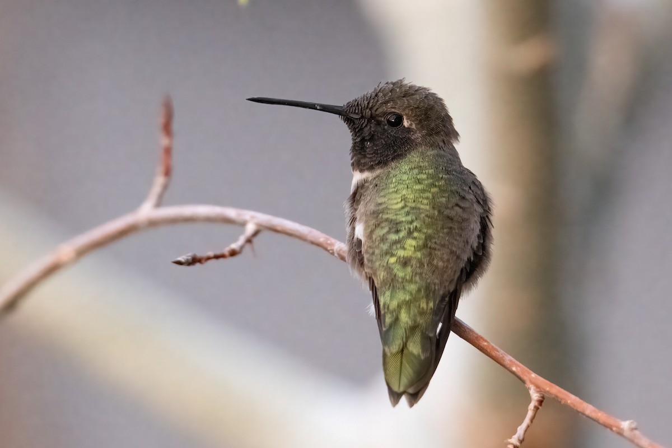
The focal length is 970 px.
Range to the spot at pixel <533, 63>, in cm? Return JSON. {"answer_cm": 23.2}
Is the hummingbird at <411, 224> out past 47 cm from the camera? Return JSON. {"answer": false}
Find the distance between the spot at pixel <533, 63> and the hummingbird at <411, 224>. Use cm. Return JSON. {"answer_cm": 6.5}
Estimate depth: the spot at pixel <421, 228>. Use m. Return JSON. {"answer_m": 0.190}
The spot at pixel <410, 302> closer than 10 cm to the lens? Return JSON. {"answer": false}
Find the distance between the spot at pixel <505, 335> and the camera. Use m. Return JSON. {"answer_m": 0.269}
